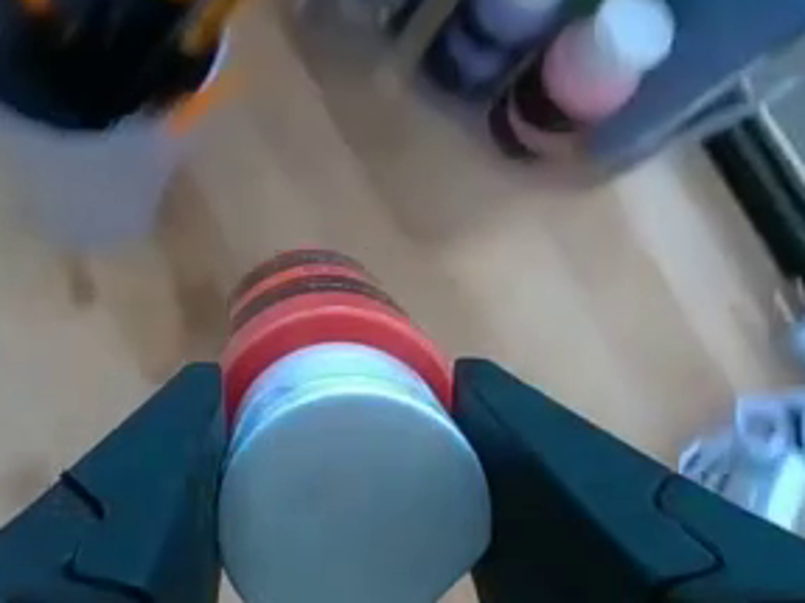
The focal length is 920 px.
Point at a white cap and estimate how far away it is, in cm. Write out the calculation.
Location: (346, 492)
Endpoints: (243, 595), (435, 403)
Apparent size = sqrt((435 - 243)^2 + (595 - 403)^2) = 272 px
Actual size ≈ 2.6 cm
Distance = focal length * actual size / apparent size = 920 * 2.6 / 272 = 8.8 cm
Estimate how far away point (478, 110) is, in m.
0.400
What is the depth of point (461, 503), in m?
0.087
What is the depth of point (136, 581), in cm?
6.1
